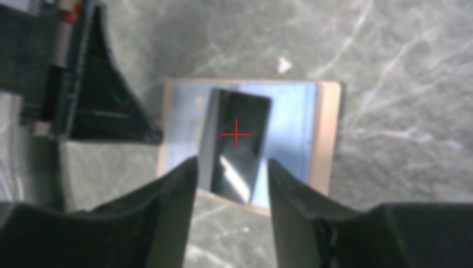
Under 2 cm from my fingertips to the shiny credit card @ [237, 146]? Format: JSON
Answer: {"result": false}
